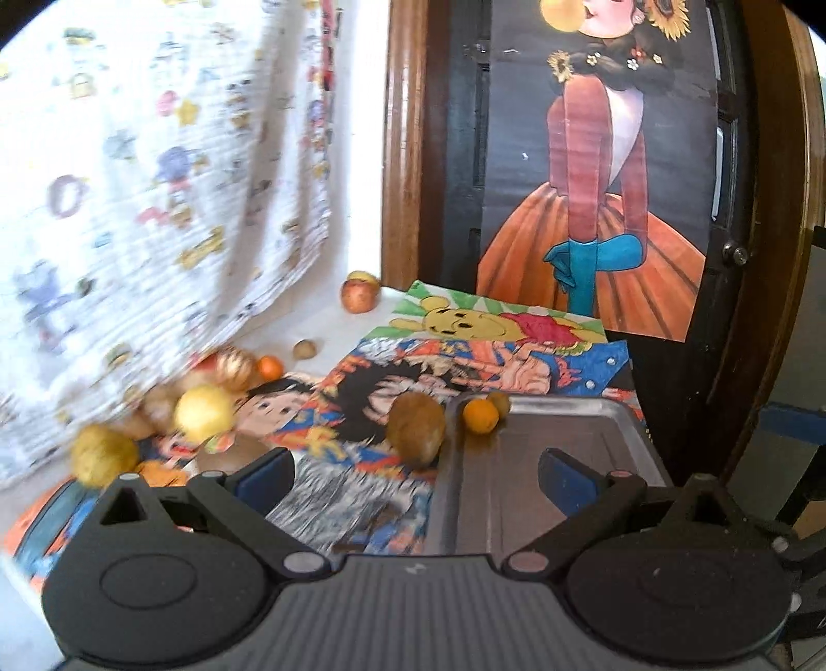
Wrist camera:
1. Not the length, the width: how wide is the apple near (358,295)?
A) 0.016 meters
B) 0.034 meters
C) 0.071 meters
C)
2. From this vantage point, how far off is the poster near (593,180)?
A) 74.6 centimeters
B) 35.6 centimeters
A)
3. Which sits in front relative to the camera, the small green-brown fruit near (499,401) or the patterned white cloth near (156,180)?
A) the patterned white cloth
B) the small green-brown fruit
A)
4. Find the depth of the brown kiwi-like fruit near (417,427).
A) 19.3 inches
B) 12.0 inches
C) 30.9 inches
B)
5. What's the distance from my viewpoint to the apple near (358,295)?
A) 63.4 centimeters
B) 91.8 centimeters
A)
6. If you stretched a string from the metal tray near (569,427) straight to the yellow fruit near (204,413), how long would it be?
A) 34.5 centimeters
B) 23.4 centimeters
A)
